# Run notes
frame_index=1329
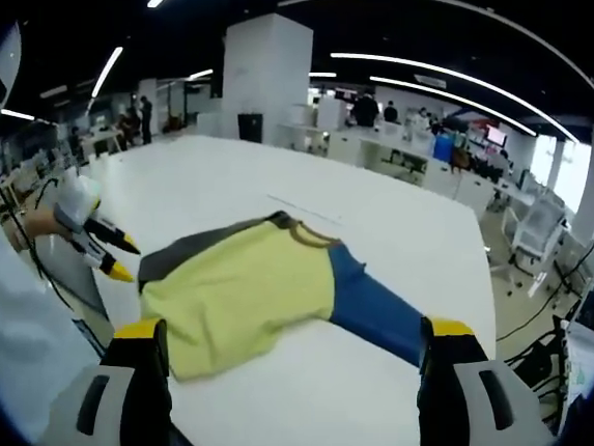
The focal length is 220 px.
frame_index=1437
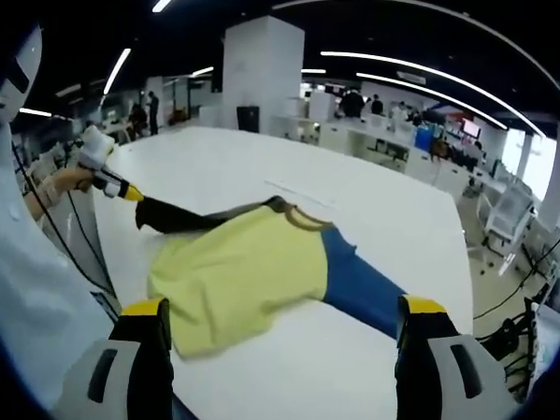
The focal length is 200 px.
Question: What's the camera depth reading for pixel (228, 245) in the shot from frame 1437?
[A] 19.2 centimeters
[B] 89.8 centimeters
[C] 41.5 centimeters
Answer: [C] 41.5 centimeters

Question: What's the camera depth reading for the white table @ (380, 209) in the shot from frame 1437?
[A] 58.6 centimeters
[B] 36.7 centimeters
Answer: [A] 58.6 centimeters

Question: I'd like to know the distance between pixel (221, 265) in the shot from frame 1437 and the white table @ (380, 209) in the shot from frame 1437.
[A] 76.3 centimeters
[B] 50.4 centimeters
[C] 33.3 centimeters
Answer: [B] 50.4 centimeters

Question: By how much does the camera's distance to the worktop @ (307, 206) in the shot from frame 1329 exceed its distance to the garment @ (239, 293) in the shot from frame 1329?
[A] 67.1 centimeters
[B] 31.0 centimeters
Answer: [B] 31.0 centimeters

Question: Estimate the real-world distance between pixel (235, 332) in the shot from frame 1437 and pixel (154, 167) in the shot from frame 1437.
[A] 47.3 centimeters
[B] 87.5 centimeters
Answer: [B] 87.5 centimeters

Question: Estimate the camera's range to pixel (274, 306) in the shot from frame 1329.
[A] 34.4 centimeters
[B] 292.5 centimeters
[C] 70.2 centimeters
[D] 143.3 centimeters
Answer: [A] 34.4 centimeters

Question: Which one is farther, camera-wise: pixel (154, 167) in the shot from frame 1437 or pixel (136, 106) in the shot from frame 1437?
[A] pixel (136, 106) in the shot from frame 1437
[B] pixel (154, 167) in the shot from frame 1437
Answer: [A] pixel (136, 106) in the shot from frame 1437

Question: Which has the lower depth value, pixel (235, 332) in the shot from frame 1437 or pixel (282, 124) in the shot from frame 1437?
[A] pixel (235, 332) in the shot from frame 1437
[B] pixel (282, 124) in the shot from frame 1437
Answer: [A] pixel (235, 332) in the shot from frame 1437

